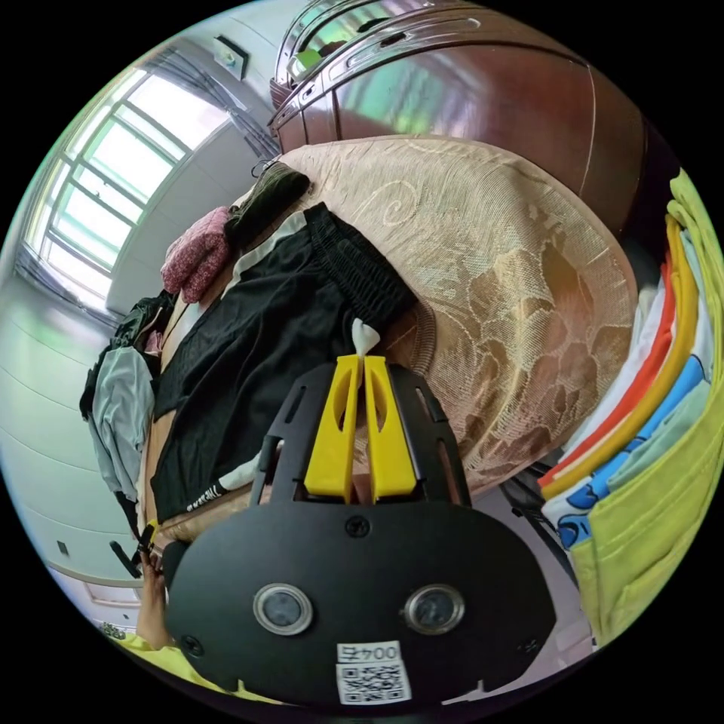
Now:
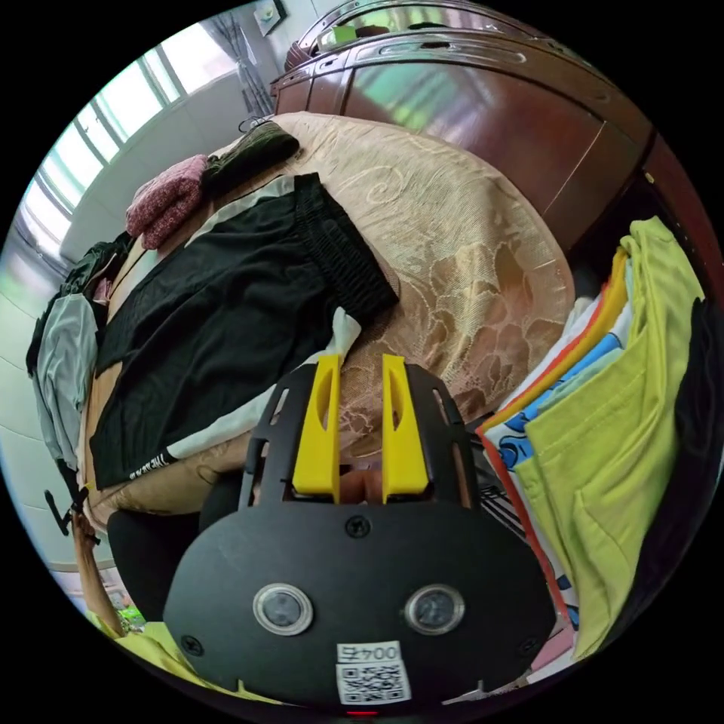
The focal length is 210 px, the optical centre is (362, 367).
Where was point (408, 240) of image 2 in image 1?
[435, 261]
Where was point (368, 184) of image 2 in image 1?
[381, 205]
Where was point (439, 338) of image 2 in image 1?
[489, 374]
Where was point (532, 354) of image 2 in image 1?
[600, 371]
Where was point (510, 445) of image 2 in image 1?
[570, 524]
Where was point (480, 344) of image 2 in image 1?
[539, 378]
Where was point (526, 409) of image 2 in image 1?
[595, 479]
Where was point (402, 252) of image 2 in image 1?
[431, 276]
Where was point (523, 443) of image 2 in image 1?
[585, 521]
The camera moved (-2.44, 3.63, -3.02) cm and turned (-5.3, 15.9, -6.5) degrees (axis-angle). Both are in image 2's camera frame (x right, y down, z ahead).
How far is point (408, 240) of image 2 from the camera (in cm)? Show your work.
Same point in image 1: (435, 261)
Lens distortion: too large to triangulate
Depth ≈ 26.8 cm
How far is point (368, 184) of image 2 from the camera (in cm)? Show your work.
Same point in image 1: (381, 205)
Lens distortion: too large to triangulate
Depth ≈ 31.0 cm
